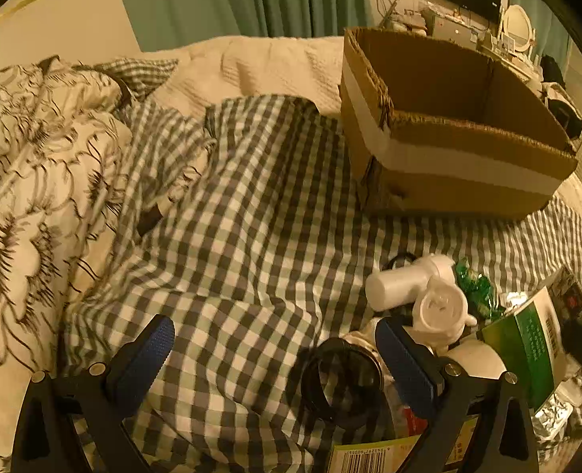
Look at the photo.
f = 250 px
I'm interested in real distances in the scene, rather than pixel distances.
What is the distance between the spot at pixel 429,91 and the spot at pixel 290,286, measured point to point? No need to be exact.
roughly 0.34 meters
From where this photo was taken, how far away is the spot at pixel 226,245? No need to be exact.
roughly 0.18 meters
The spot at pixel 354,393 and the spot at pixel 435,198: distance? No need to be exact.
roughly 0.18 meters
